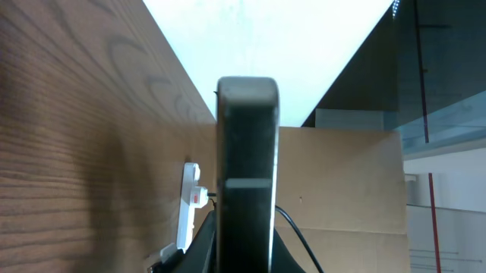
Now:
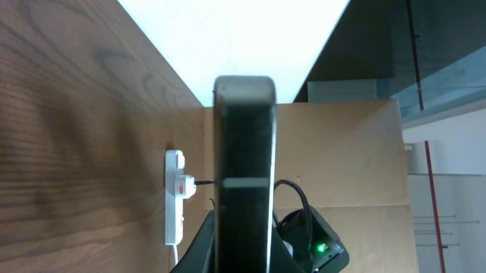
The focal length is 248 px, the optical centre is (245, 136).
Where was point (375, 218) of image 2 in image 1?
[372, 244]
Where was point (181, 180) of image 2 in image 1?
[196, 191]
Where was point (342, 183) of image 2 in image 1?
[343, 208]
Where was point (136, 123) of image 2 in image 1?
[165, 138]
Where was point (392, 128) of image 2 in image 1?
[394, 159]
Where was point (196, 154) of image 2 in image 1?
[209, 168]
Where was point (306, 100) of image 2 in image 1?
[313, 126]
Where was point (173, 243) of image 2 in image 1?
[183, 247]
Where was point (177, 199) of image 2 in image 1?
[190, 208]
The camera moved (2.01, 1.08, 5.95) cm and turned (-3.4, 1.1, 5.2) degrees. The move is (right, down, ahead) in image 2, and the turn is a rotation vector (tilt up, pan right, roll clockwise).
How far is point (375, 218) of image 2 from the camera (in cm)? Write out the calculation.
Match in image 1: (372, 244)
Lens distortion: small
Corrected for the turn = (372, 244) rotated by (3.4, -1.1, -5.2) degrees = (372, 215)
Shift in x = 372 - 375 = -3 px, too small to triangulate
Depth by eye ≈ 90.8 cm
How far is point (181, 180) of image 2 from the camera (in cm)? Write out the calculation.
Match in image 1: (196, 191)
Lens distortion: small
Corrected for the turn = (196, 191) rotated by (3.4, -1.1, -5.2) degrees = (196, 180)
Shift in x = 196 - 181 = 15 px
Pixels from centre = 196 - 245 = -49 px
Depth = (focal length × move right - pixels from centre × move ahead) / shift = (248 × 2.01 - (-49) × 5.95) / 15 = (498.48 - (-291.55)) / 15 = 790.03 / 15 = 52.7 cm
